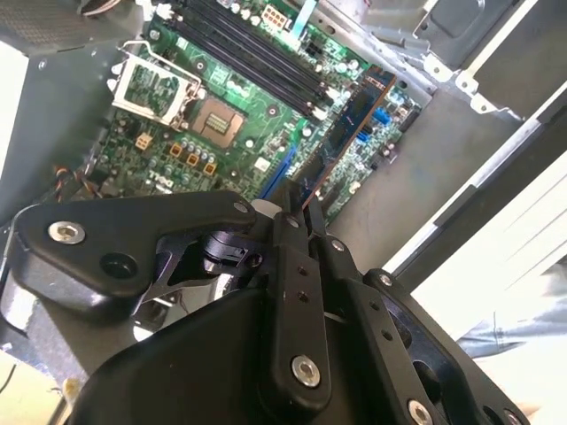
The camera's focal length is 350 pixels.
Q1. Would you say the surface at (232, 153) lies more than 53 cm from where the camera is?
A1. no

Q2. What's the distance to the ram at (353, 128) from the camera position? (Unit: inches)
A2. about 5.4 in

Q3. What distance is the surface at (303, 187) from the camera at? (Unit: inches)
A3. about 5.8 in

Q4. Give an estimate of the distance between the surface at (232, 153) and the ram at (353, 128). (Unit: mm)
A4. about 230 mm

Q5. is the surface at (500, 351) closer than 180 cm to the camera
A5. yes

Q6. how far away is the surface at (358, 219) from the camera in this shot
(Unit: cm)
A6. about 34.7 cm

